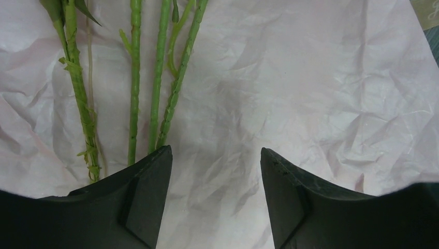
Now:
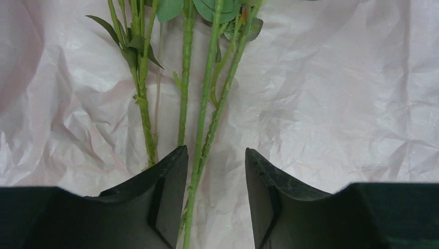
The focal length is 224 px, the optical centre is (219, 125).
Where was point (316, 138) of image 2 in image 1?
[276, 112]
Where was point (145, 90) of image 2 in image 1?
[76, 51]
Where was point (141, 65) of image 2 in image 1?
[67, 15]
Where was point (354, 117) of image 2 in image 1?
[314, 89]
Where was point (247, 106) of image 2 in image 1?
[204, 75]
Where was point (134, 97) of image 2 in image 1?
[61, 60]
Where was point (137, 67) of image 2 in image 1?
[63, 20]
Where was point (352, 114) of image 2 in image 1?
[312, 87]
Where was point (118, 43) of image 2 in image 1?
out of view
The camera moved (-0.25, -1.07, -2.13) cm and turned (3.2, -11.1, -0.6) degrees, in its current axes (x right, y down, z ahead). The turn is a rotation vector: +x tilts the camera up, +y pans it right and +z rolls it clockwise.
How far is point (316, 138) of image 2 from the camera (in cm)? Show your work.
In image 1: (276, 112)
Lens distortion: small
Without the rotation = (276, 112) rotated by (-3.2, 11.1, 0.6) degrees = (325, 125)
Parallax in y = 125 − 138 = -13 px
Pixels from centre = 125 − 125 = 0 px
Depth = (focal length × move down − pixels from centre × move ahead) / parallax = (224 × (-1.07) − 0 × (-2.13)) / (-13) = (-239.68 − 0) / (-13) = -239.68 / (-13) = 18.4 cm
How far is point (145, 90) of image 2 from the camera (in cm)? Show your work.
In image 1: (76, 51)
Lens distortion: small
Without the rotation = (76, 51) rotated by (-3.2, 11.1, 0.6) degrees = (133, 70)
Parallax in y = 70 − 90 = -20 px
Pixels from centre = 70 − 125 = -55 px
Depth = (focal length × move down − pixels from centre × move ahead) / parallax = (224 × (-1.07) − (-55) × (-2.13)) / (-20) = (-239.68 − 117.15) / (-20) = -356.83 / (-20) = 17.8 cm
